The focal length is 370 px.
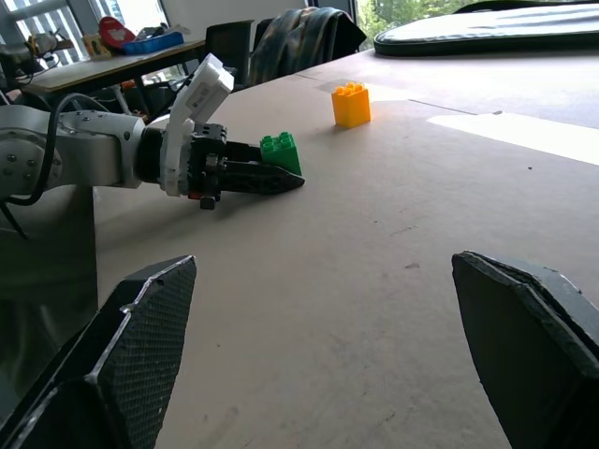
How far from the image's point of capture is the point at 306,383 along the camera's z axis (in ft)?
0.57

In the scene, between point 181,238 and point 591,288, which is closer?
point 591,288

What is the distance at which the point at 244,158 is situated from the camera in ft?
1.10

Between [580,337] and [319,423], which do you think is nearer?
[580,337]

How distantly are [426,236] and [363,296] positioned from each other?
65 millimetres

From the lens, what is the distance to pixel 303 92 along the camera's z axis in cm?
60.1

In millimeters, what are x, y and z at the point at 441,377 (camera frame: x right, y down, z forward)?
(65, 68, 162)

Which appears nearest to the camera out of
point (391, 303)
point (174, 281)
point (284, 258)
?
point (174, 281)

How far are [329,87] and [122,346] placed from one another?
593mm

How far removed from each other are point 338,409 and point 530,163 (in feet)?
0.80

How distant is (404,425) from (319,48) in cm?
96.2

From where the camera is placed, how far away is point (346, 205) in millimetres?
291

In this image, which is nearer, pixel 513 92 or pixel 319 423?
pixel 319 423

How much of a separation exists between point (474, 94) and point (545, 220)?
25.5 centimetres

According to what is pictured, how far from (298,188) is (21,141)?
21.8 cm

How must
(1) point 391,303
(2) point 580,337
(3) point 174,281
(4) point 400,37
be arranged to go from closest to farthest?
(2) point 580,337 → (3) point 174,281 → (1) point 391,303 → (4) point 400,37

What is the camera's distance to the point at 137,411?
0.215 ft

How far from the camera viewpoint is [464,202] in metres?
0.26

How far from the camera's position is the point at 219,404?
0.571 feet

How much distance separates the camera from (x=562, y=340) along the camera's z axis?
0.06m

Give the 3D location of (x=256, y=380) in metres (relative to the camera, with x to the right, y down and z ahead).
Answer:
(-0.018, 0.076, 0.180)

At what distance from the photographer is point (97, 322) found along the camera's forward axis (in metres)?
0.07

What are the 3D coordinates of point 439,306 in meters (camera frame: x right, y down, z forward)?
(0.076, 0.043, 0.193)
